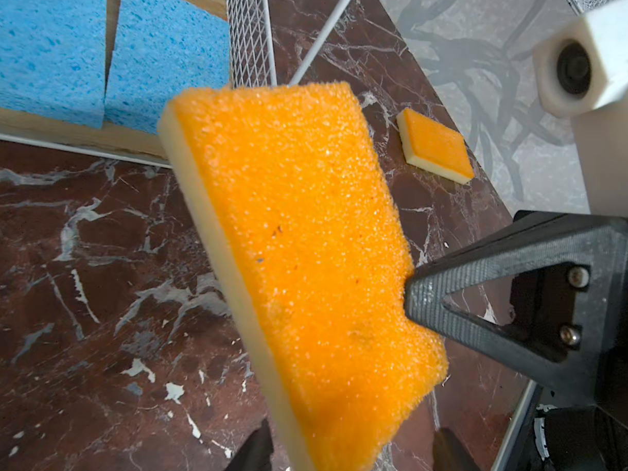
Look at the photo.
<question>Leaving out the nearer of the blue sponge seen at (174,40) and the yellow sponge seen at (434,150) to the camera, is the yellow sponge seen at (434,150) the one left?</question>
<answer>Yes</answer>
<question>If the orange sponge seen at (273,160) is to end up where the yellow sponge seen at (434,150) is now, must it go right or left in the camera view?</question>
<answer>Right</answer>
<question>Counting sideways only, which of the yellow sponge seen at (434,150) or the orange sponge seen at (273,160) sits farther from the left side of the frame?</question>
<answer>The yellow sponge</answer>
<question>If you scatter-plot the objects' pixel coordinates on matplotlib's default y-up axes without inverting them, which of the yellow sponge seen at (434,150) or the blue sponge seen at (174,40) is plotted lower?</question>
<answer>The blue sponge</answer>
